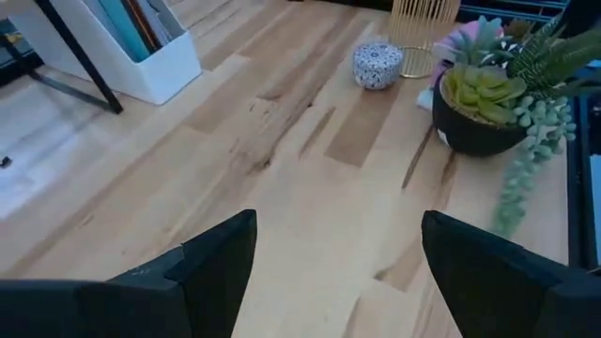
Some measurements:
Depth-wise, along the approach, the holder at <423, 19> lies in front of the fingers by 38 centimeters.
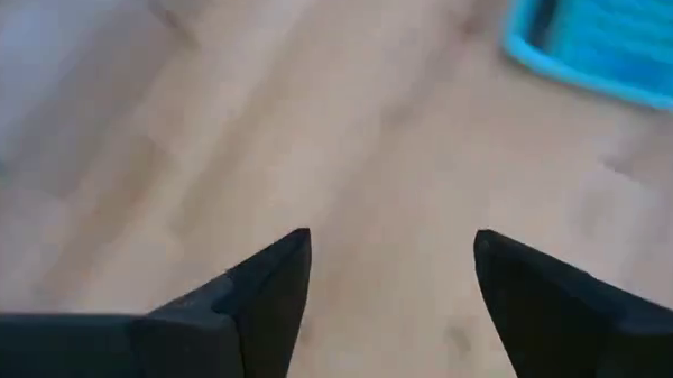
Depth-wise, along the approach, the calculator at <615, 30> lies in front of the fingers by 23 centimeters.
